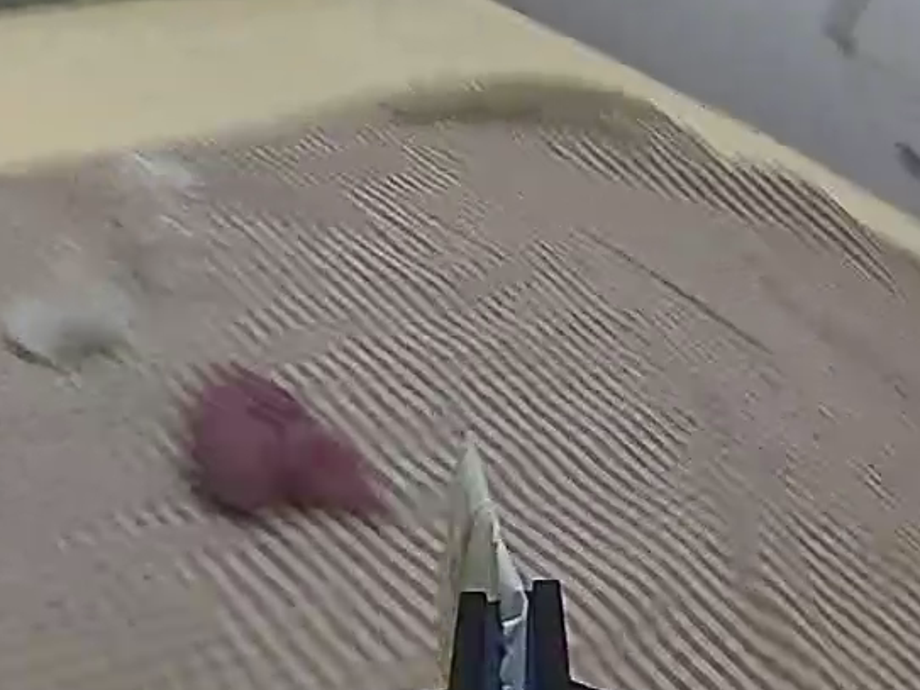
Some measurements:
Of the right or left border of the picture, which does the white tissue sit away from?
right
If this photo were flipped horizontally, left to right, would the white tissue be on the left or right side of the purple wad?
right
Would pulling the purple wad to the left bring it closer to the centre of the photo?
no
If detections are sorted by top-left-origin y in descending order, which comes first, the purple wad or the white tissue?
the purple wad
